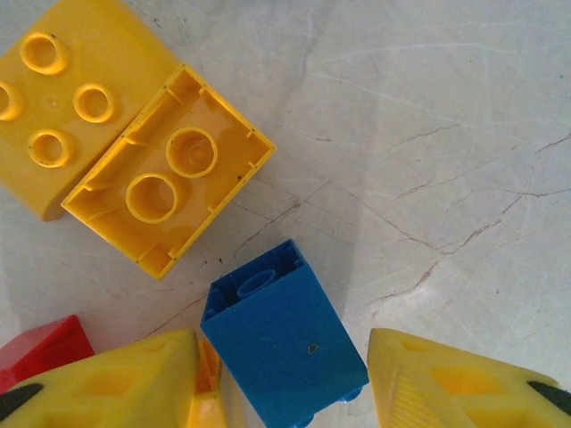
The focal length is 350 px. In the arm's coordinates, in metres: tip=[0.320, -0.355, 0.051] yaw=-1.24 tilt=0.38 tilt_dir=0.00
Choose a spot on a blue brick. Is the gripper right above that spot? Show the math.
Blue brick: at (282, 339)
Going straight down, the gripper lands at: (283, 347)
Offset right in the image ≈ -0.001 m
Offset up in the image ≈ 0.003 m
Image right, in the arm's axes = (cos(yaw), sin(yaw)) = (cos(-1.24), sin(-1.24)) = (0.325, -0.946)
Image up, in the arm's axes = (-sin(yaw), cos(yaw)) = (0.946, 0.325)
Move = offset right * image right + offset up * image up = -0.001 * (0.325, -0.946) + 0.003 * (0.946, 0.325) = (0.003, 0.002) m
Target = tip + move = (0.320, -0.355) + (0.003, 0.002) = (0.323, -0.353) m
Distance to move = sqrt(0.003^2 + 0.002^2) = 0.004 m
Lined up (within 0.02 m)? 0.004 < 0.02, so yes
